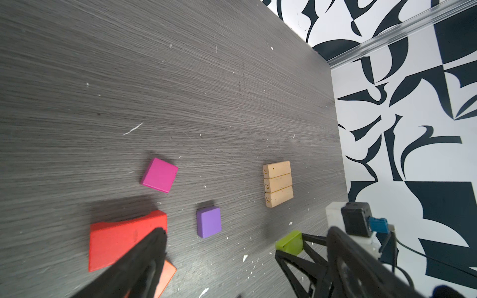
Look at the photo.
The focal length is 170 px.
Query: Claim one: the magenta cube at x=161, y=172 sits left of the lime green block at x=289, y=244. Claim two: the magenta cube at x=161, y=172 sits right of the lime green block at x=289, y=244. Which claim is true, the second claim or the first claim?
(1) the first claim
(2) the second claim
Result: (1) the first claim
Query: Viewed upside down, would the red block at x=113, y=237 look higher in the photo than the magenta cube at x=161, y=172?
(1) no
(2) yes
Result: (2) yes
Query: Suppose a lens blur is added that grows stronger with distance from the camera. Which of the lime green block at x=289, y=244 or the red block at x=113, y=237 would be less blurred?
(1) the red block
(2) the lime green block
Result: (1) the red block
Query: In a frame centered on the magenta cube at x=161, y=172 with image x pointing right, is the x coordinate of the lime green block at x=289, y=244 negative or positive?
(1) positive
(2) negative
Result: (1) positive
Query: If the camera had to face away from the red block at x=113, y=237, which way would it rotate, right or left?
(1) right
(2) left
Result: (1) right
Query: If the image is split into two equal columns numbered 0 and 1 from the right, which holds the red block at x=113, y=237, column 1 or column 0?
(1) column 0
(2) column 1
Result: (2) column 1
